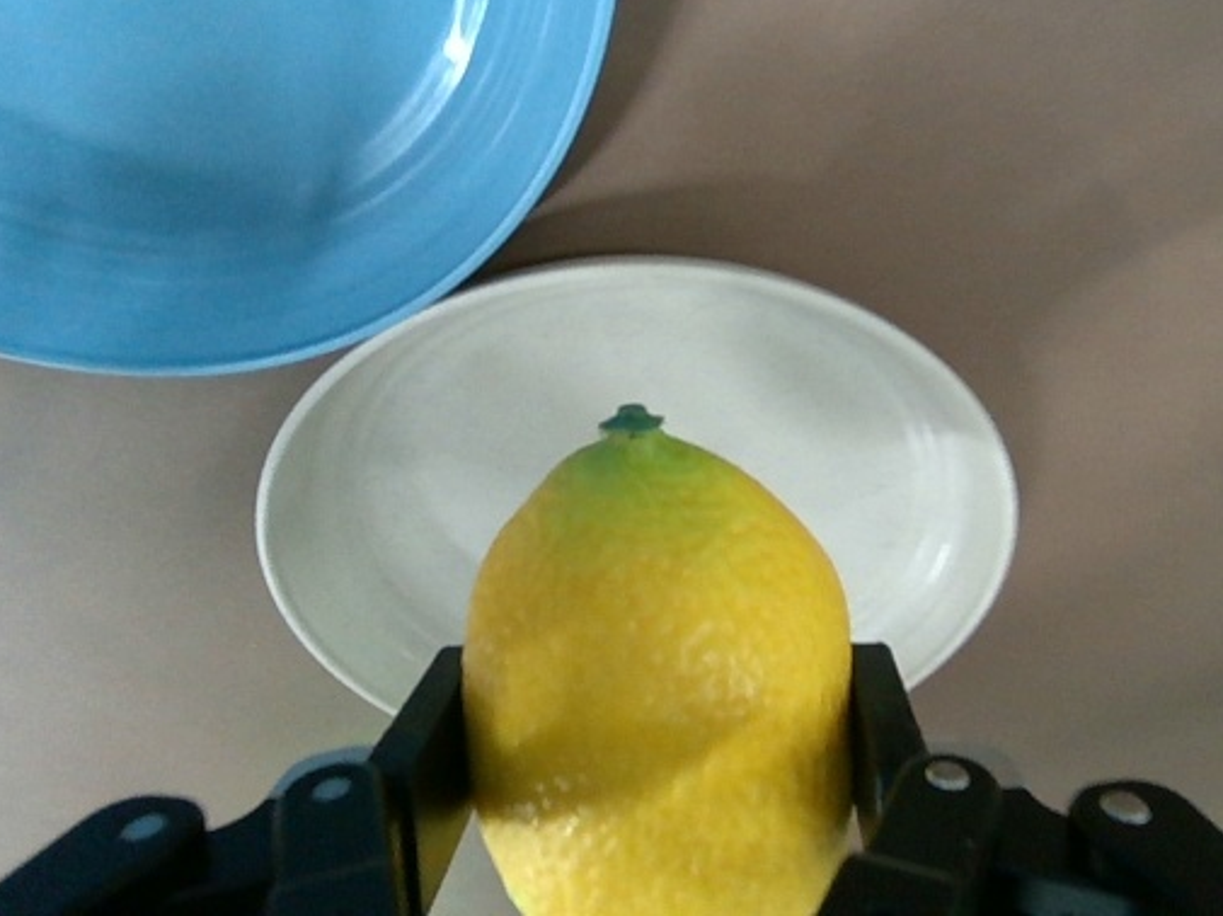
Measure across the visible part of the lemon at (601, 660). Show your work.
Real size ≈ 5.4 cm
Opposite edges: (466, 660), (848, 660)
Size in pixels = 848 - 466 = 382 px
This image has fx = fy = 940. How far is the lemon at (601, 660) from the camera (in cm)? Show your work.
Depth = focal length * real size / size in pixels = 940 * 5.4 / 382 = 13.3 cm
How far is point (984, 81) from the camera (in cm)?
20.5
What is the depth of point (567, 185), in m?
0.214
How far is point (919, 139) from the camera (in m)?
0.213
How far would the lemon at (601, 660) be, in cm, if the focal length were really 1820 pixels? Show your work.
Depth = focal length * real size / size in pixels = 1820 * 5.4 / 382 = 25.7 cm
